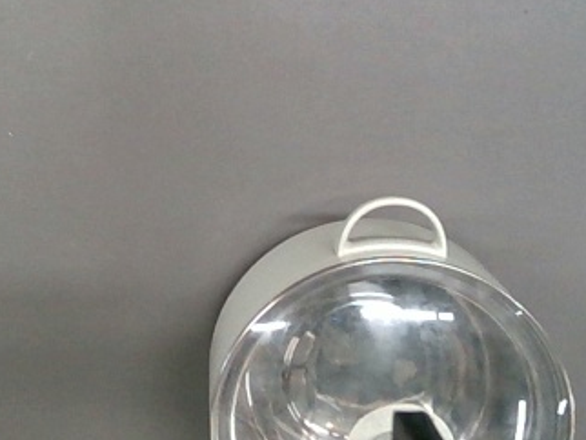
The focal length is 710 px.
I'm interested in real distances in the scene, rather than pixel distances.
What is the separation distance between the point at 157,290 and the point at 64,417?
14.1 centimetres

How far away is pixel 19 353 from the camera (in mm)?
584

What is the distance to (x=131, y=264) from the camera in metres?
0.578

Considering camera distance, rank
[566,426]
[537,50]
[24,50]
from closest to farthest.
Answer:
[566,426] < [24,50] < [537,50]

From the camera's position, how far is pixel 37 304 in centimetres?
57.7

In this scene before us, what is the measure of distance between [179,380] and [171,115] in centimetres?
22.6

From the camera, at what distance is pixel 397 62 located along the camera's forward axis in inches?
22.35

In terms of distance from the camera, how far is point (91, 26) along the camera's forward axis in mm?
539

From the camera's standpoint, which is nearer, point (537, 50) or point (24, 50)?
point (24, 50)

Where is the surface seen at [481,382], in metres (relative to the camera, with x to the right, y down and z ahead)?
(0.144, 0.126, 0.569)

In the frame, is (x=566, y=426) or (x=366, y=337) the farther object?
(x=366, y=337)

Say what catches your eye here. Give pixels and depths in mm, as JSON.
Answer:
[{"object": "grey-green pot", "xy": [268, 291], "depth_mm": 484}]

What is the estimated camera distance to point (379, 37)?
563 millimetres

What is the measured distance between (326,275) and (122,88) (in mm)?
228

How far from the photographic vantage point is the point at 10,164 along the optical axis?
553 millimetres

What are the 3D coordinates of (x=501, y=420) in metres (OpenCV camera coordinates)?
(0.155, 0.151, 0.555)

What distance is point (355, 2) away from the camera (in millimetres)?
556

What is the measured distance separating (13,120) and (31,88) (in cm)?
3.1
